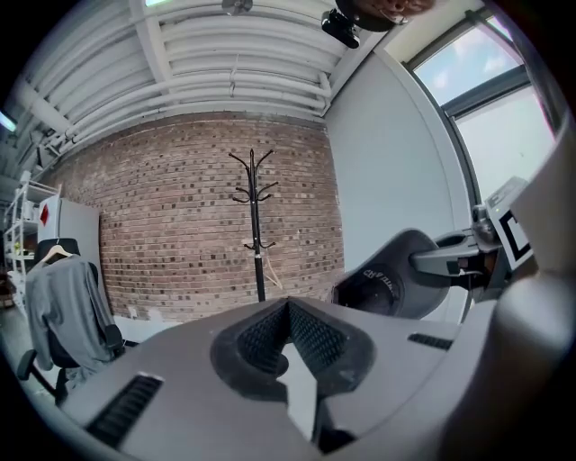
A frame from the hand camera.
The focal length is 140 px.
The spot at pixel (407, 159) is at a depth of 83.8 cm.
Measured in 3D, the distance from the coat stand at (254, 224) to the spot at pixel (407, 159) is 135.7 cm.
The distance from the camera to the spot at pixel (310, 279) comes out to 144.5 cm.
Along the camera's viewing axis, the spot at pixel (200, 270) is 112.0 cm out.
The range offset of the spot at pixel (294, 141) beyond the spot at pixel (221, 136) is 26.3 cm.
The 3D distance between the spot at pixel (200, 270) and the spot at pixel (294, 141) comes to 178.1 cm.
Measured from the camera, the coat stand at (254, 224) is 98.4 cm away.
Relative to the camera, the spot at pixel (322, 271) sits at a depth of 149.4 cm.
